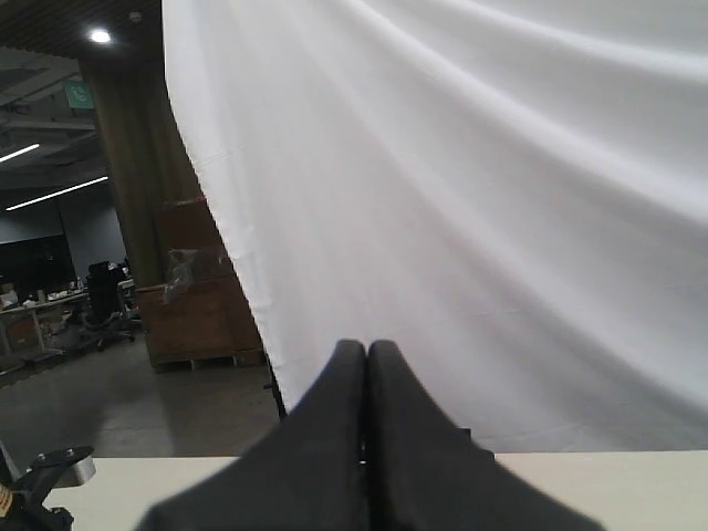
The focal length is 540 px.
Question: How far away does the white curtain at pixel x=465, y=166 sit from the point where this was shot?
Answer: 1056 millimetres.

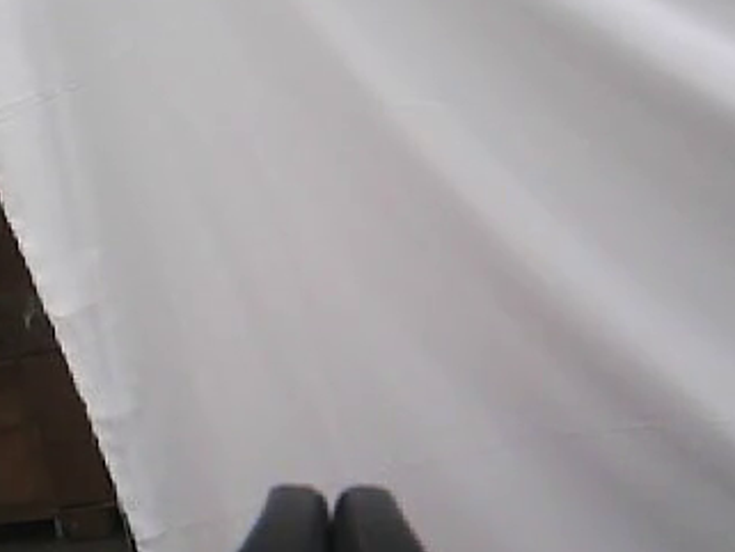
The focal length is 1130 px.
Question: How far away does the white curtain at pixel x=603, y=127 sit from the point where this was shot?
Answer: 728 millimetres.

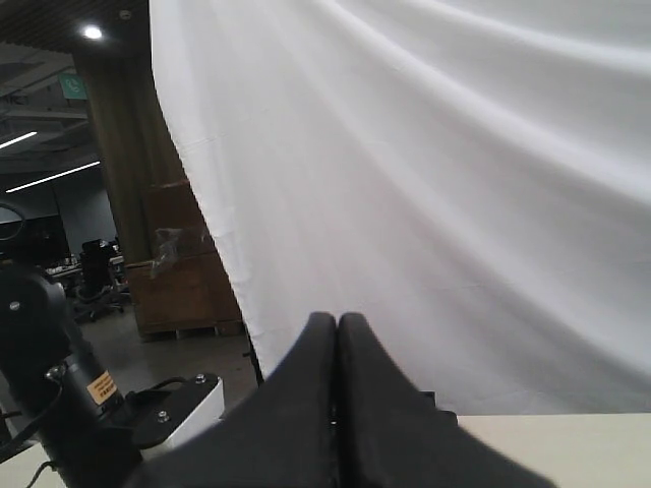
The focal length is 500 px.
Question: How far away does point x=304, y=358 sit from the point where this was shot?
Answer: 91 millimetres.

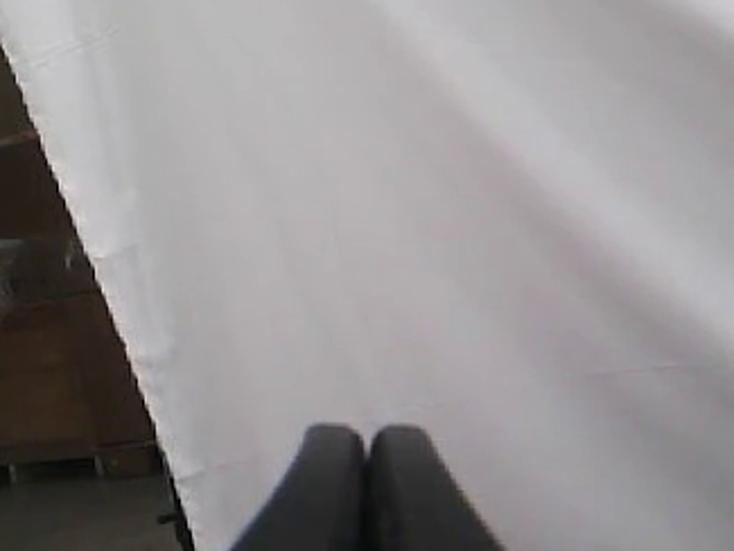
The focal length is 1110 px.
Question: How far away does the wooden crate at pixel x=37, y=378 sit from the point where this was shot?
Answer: 3266 millimetres.

